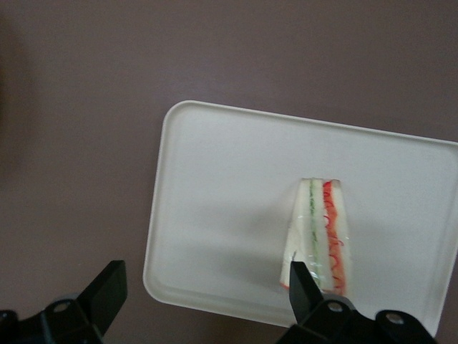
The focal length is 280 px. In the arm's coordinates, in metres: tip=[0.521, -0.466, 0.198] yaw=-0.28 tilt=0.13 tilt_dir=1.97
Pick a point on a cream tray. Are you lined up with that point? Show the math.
Cream tray: pixel (222, 193)
Spot straight below the gripper: (233, 206)
Offset right in the picture ≈ -0.013 m
Offset up in the picture ≈ 0.016 m
Picture right, in the arm's axes = (cos(yaw), sin(yaw)) = (cos(-0.28), sin(-0.28)) = (0.961, -0.276)
Picture up, in the arm's axes = (-sin(yaw), cos(yaw)) = (0.276, 0.961)
Move = offset right · picture right + offset up · picture up = -0.013 · (0.961, -0.276) + 0.016 · (0.276, 0.961) = (-0.008, 0.019) m
Goal = tip + move = (0.521, -0.466) + (-0.008, 0.019) = (0.513, -0.447) m
Distance to move = √((-0.008)² + 0.019²) = 0.021 m
Lined up (within 0.02 m)? 0.021 ≥ 0.02, so no
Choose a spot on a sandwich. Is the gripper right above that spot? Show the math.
Sandwich: pixel (322, 233)
Spot straight below the gripper: (233, 206)
Offset right in the picture ≈ 0.099 m
Offset up in the picture ≈ -0.018 m
Picture right, in the arm's axes = (cos(yaw), sin(yaw)) = (cos(-0.28), sin(-0.28)) = (0.961, -0.276)
Picture up, in the arm's axes = (-sin(yaw), cos(yaw)) = (0.276, 0.961)
Move = offset right · picture right + offset up · picture up = 0.099 · (0.961, -0.276) + (-0.018) · (0.276, 0.961) = (0.090, -0.045) m
Goal = tip + move = (0.521, -0.466) + (0.090, -0.045) = (0.611, -0.511) m
Distance to move = √(0.090² + (-0.045)²) = 0.101 m
Lined up (within 0.02 m)? 0.101 ≥ 0.02, so no
